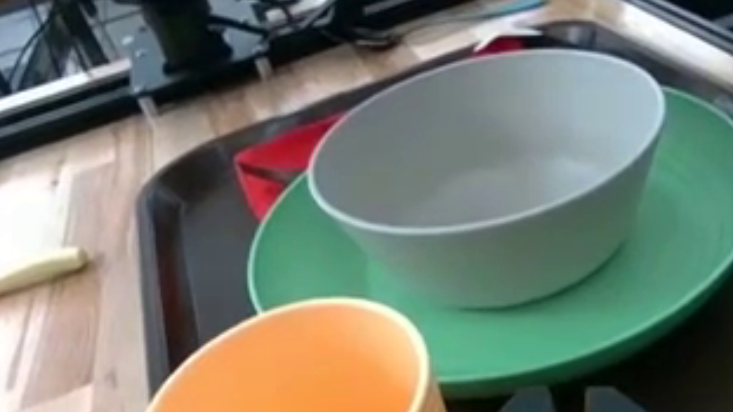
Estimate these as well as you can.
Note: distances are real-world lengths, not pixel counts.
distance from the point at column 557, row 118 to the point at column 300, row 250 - 15.7 cm
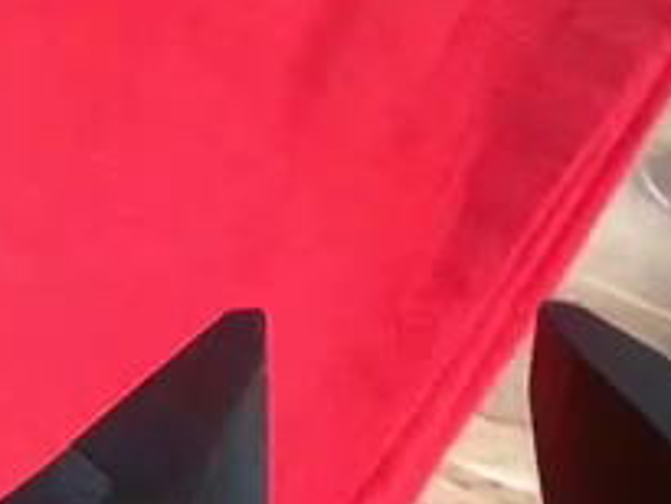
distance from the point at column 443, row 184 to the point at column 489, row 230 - 1.1 cm
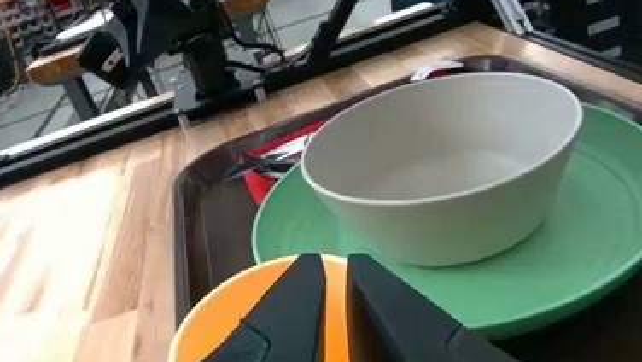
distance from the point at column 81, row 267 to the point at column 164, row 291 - 11.8 cm
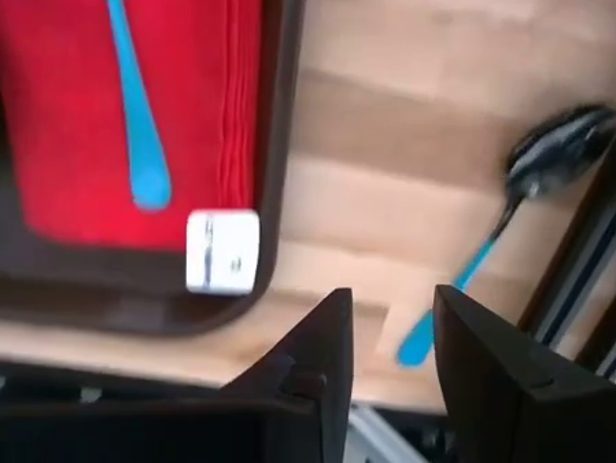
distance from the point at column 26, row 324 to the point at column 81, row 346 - 3.6 cm
